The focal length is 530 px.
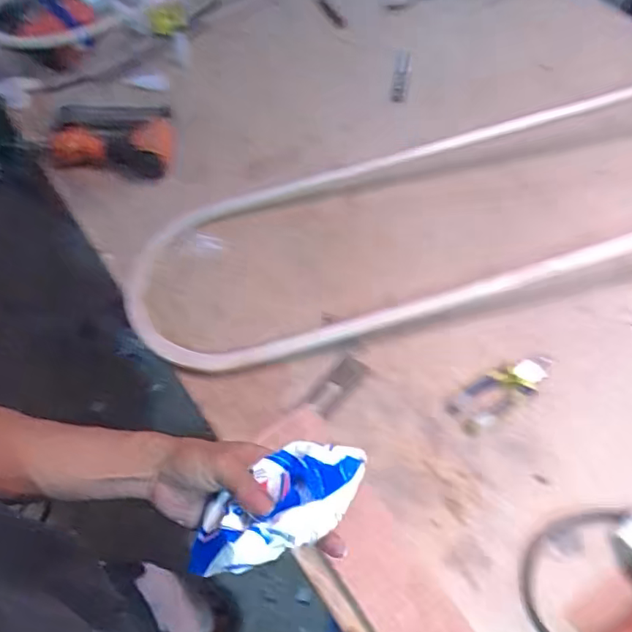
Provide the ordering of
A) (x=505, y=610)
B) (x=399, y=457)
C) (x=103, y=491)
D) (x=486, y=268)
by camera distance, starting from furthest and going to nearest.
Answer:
1. (x=486, y=268)
2. (x=399, y=457)
3. (x=505, y=610)
4. (x=103, y=491)

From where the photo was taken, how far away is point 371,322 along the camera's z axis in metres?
0.74

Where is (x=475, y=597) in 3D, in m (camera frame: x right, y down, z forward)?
(0.177, 0.312, 0.586)

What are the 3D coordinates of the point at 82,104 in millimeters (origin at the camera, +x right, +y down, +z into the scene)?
(-406, -367, 923)

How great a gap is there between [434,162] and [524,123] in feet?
0.51

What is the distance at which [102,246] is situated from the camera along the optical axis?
0.83 meters

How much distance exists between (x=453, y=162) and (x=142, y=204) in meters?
0.53

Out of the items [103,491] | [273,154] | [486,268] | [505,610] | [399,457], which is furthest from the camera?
[273,154]

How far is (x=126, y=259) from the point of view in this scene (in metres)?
0.83

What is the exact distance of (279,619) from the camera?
1.26 meters

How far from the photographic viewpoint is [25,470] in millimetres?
445

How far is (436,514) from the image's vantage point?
0.64 m

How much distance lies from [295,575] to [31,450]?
3.280ft

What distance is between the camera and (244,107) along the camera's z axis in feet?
3.38

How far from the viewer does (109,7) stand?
1106mm

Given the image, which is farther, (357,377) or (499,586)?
(357,377)

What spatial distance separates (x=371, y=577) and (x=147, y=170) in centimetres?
70.9

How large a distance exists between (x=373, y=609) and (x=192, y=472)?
276 millimetres

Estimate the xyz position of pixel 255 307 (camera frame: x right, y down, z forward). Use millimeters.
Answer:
(-90, -13, 794)

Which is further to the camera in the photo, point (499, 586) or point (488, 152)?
point (488, 152)

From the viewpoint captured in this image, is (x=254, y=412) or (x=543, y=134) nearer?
(x=254, y=412)

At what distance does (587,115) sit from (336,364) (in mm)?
604

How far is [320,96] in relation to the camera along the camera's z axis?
3.997 feet
